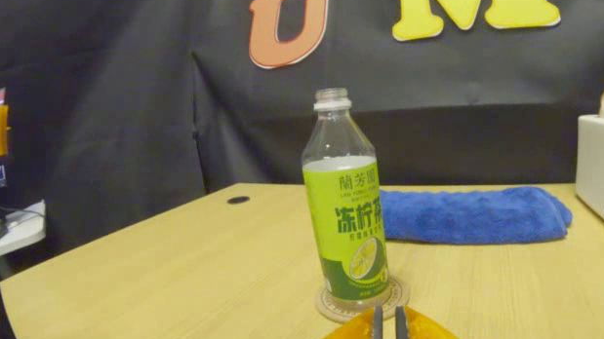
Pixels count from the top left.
Work out how far the folded blue towel near x=472, y=215 is from the round coaster near x=337, y=314. Reply in plain English.
I'd say 29.1 cm.
What is the direct line distance between the spot at pixel x=503, y=315 and the spot at pixel x=446, y=181? Reply in plain English.
They're about 52.3 cm apart.
From where this photo was taken, how far away is the folded blue towel near x=472, y=215? Reply in plain English.
43.3 cm, roughly.
Let me know the depth of the round coaster near x=337, y=314. Reply in plain English.
27.0 cm from the camera.
Please tell me the depth of the spot at pixel x=446, y=181 as seen from the camera. Reply in plain English.
Somewhere near 69.3 cm.
Work out how far the spot at pixel x=509, y=254 is from the camera's viewpoint. Reply in plain English.
About 31.1 cm.
